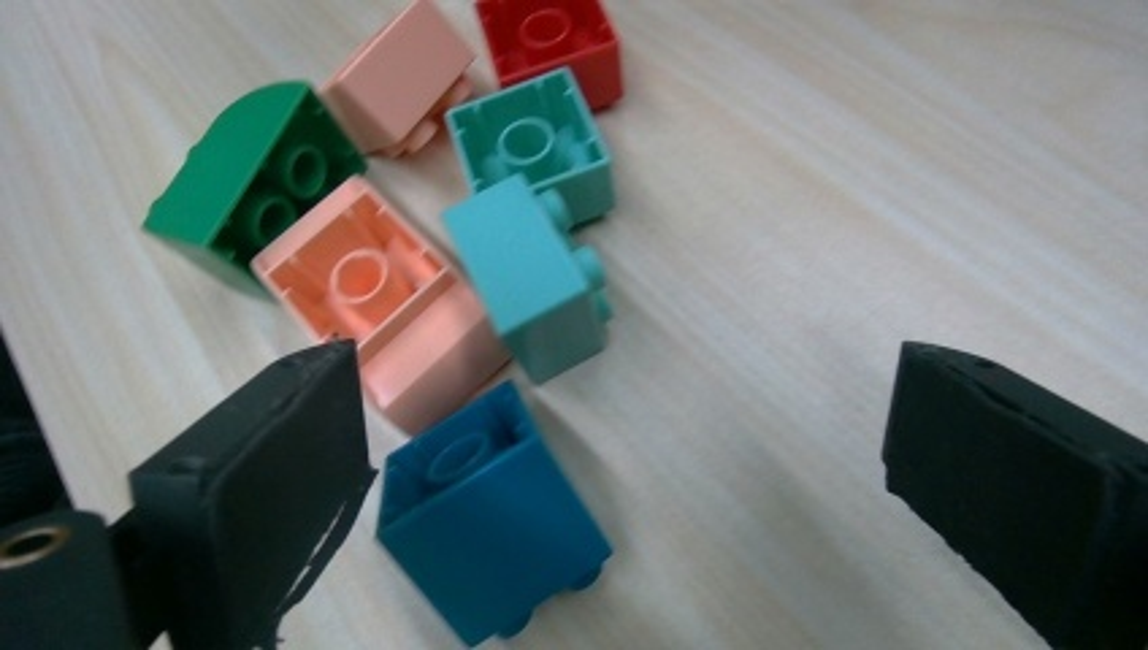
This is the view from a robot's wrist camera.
> distance from camera to the red brick at <548, 41>?
14.9 cm
> distance from camera to the green brick at <258, 185>?
14.3 cm
> distance from camera to the salmon brick at <372, 291>?
13.6 cm
> distance from camera to the light teal brick at <534, 277>?
11.1 cm
> distance from camera to the dark blue brick at <488, 521>?
10.3 cm
> Let's figure out how wide the light teal brick at <534, 277> is.
2.3 cm
> Longest side of the light teal brick at <534, 277> — how long?
4.2 cm
